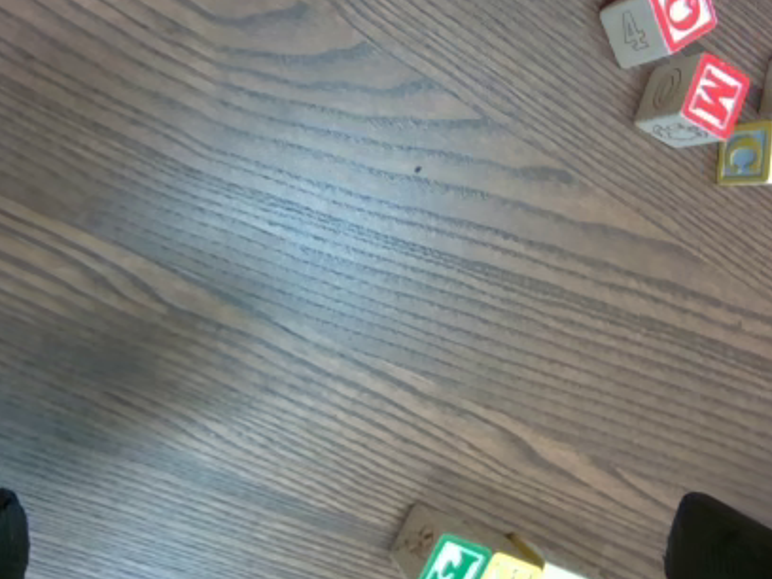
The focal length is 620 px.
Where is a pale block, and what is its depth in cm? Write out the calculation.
Location: (691, 103)
Edges: (649, 79), (735, 122)
Size in pixels = √((735 − 649)² + (122 − 79)²) = 96 px
Actual size ≈ 4.3 cm
Distance = focal length × actual size ÷ size in pixels = 620 × 4.3 ÷ 96 = 27.8 cm
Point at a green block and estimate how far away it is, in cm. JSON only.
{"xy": [456, 564], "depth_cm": 27.2}
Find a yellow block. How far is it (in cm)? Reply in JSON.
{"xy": [511, 576], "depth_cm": 28.1}
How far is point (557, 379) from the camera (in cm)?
31.0
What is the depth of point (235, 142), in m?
0.25
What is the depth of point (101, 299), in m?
0.24
